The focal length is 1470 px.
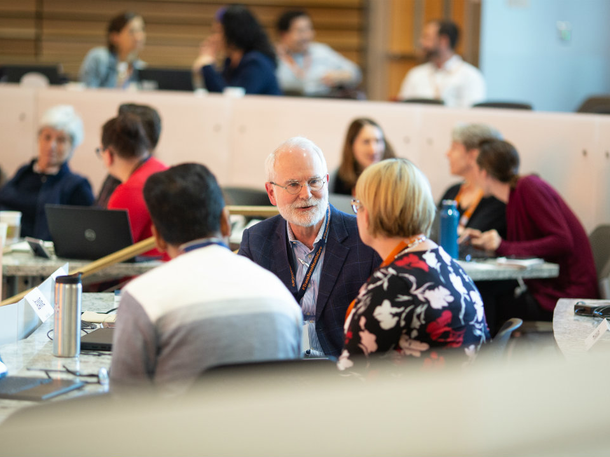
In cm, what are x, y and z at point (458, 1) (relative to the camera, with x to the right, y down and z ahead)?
(167, -247, 1598)

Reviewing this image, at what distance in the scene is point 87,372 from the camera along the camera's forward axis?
3414mm

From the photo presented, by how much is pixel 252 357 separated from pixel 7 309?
1227 mm

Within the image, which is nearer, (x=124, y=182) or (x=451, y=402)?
(x=451, y=402)

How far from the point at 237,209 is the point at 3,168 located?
6.02 metres

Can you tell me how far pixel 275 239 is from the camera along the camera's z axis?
473 centimetres

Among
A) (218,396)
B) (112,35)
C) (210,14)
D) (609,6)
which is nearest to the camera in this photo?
(218,396)

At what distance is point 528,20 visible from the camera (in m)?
14.8

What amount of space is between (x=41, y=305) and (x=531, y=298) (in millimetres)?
4023

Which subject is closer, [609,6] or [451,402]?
[451,402]

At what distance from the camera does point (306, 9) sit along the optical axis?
18.5m

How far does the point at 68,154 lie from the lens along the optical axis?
863 cm

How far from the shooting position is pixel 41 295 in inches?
160

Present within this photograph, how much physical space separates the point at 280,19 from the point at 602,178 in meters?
4.90

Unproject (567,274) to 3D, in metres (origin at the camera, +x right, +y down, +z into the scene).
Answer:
(1.35, 0.24, 7.56)

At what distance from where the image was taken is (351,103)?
11.1m

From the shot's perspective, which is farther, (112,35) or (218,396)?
(112,35)

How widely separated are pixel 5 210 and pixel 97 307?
4.40 metres

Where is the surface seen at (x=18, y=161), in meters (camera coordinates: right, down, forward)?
(-2.27, -0.53, 11.61)

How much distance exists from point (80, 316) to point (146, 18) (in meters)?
14.7

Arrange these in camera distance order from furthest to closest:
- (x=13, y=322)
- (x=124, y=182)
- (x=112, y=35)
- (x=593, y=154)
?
(x=112, y=35) → (x=593, y=154) → (x=124, y=182) → (x=13, y=322)

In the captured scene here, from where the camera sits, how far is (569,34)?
49.4ft

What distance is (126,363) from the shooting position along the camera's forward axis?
9.02 ft
